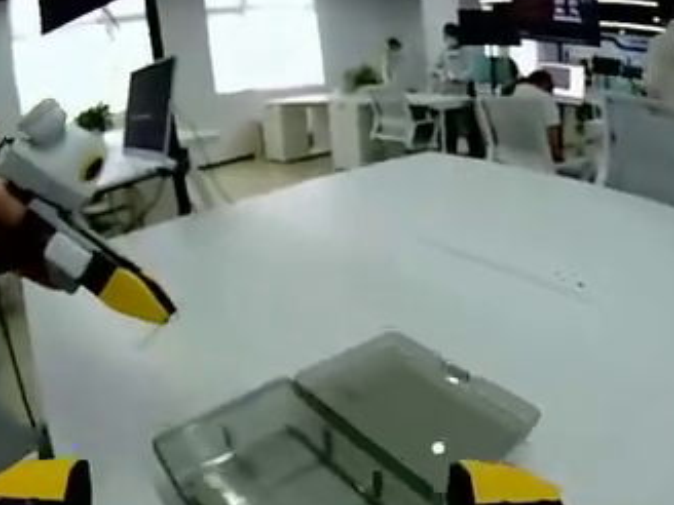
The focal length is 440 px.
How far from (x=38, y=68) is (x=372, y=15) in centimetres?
463.5

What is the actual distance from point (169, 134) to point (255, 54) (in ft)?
15.566

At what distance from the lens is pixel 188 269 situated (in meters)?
0.621

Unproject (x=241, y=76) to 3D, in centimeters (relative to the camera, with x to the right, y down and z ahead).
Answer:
(-111.7, -218.1, 496.9)

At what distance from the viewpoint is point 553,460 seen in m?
0.272

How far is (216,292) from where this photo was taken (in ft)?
1.808

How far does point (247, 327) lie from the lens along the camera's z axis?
0.470 m

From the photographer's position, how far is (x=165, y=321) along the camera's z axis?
0.890 ft

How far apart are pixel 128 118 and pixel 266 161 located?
420.2cm

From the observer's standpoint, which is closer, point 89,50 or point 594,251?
point 594,251

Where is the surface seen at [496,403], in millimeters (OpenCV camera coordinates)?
(125, 112, 303)

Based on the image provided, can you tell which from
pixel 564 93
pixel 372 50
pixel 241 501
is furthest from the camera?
pixel 372 50

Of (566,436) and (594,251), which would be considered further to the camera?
(594,251)

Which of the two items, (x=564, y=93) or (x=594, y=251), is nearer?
(x=594, y=251)

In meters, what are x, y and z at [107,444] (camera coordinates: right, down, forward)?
(-0.187, 0.161, 0.301)

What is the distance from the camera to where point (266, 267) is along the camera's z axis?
0.612 metres

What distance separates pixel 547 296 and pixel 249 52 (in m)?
5.301

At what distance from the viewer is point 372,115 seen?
12.593 feet

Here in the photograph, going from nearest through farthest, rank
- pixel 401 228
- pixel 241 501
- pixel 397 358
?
pixel 241 501 → pixel 397 358 → pixel 401 228

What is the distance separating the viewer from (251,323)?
1.565ft

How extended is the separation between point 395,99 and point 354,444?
140.84 inches

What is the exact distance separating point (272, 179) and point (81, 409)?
4.070 m

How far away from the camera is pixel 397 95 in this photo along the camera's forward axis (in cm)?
350.4
